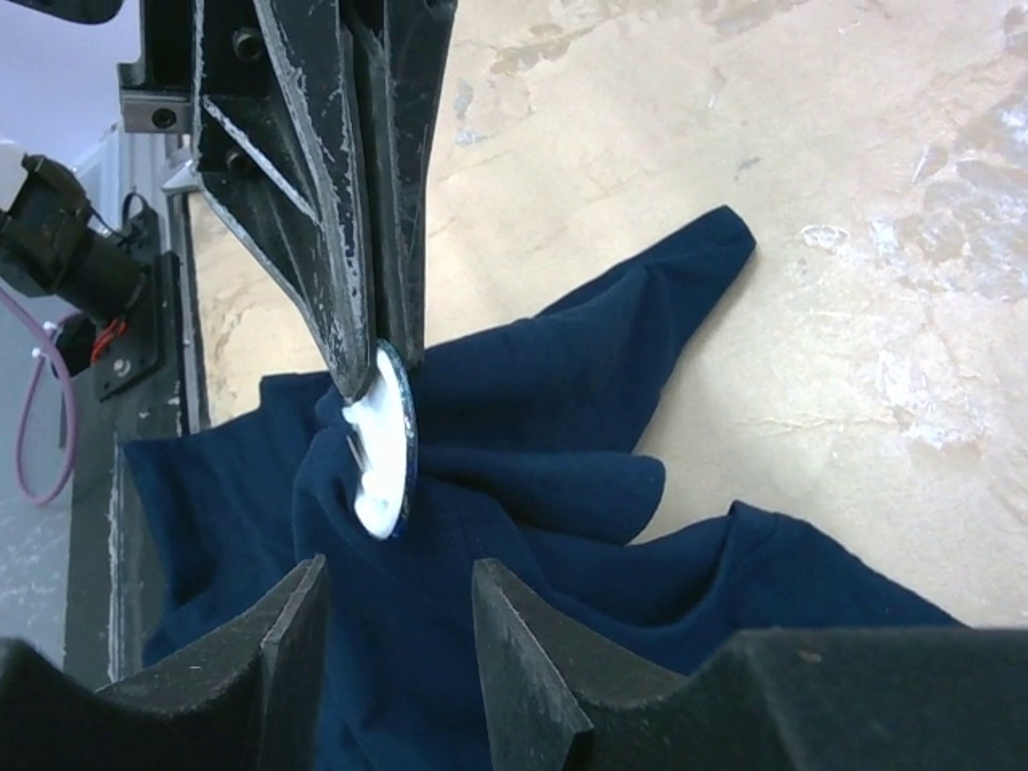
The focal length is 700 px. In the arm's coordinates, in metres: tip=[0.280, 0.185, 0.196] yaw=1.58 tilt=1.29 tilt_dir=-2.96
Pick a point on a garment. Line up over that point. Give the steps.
Garment: at (537, 392)
Spot straight below the gripper: (623, 671)
Error right in the image: about -0.010 m
Error up in the image: about 0.113 m
Image right, in the arm's axes = (cos(yaw), sin(yaw)) = (cos(1.58), sin(1.58)) = (-0.009, 1.000)
Image up, in the arm's axes = (-sin(yaw), cos(yaw)) = (-1.000, -0.009)
Move = error right * image right + error up * image up = -0.010 * (-0.009, 1.000) + 0.113 * (-1.000, -0.009) = (-0.113, -0.011) m
New position = tip + move = (0.280, 0.185) + (-0.113, -0.011) = (0.167, 0.174) m
Length of the move = sqrt((-0.113)^2 + (-0.011)^2) = 0.114 m
Lined up already (within 0.02 m)? 0.114 >= 0.02, so no
